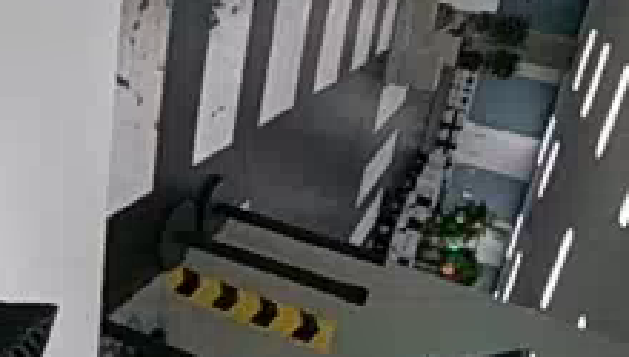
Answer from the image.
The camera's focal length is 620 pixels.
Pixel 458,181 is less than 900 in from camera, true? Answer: yes
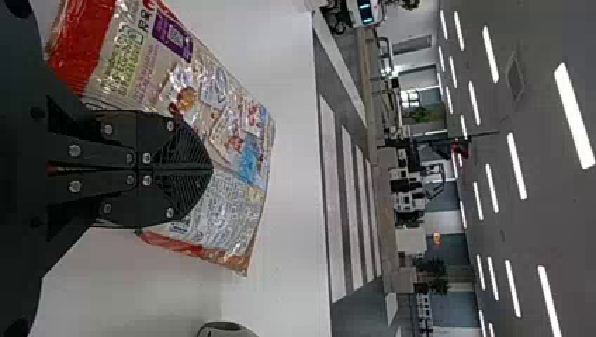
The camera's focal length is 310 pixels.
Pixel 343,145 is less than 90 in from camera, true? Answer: no
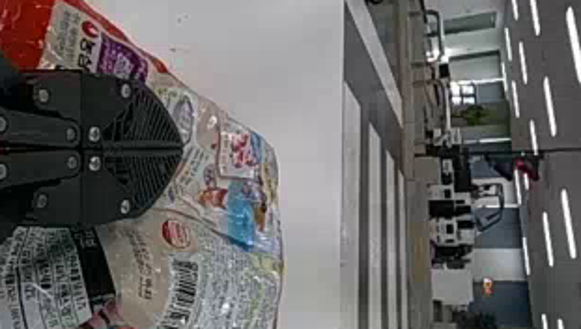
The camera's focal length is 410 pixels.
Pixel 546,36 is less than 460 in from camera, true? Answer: yes
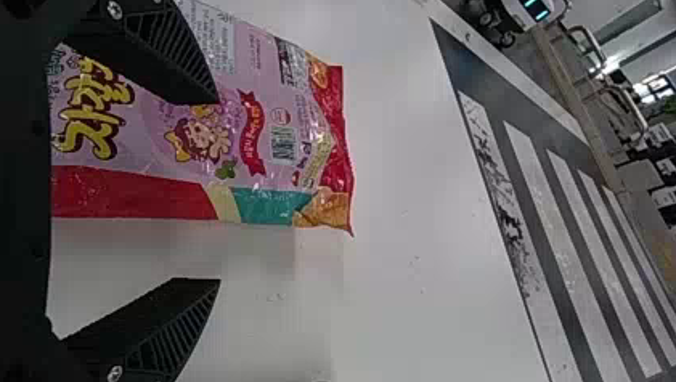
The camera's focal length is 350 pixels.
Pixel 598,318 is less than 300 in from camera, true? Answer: yes
